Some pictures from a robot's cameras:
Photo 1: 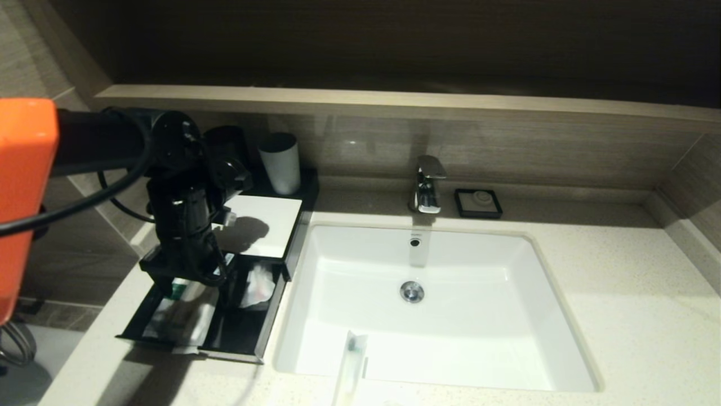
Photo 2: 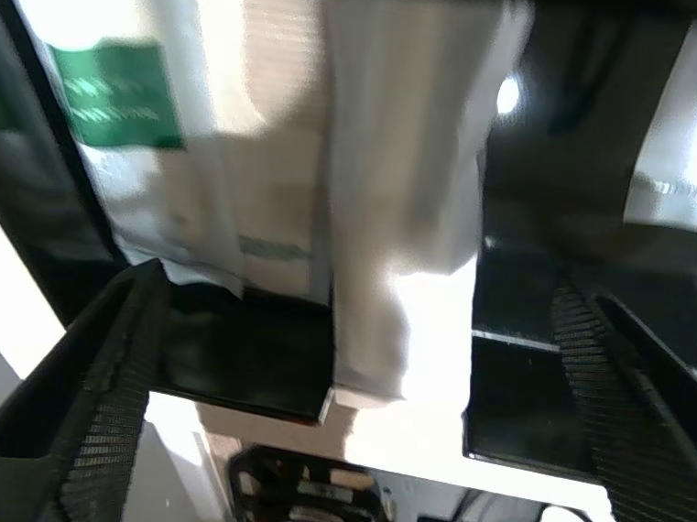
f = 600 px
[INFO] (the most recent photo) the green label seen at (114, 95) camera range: 14 centimetres
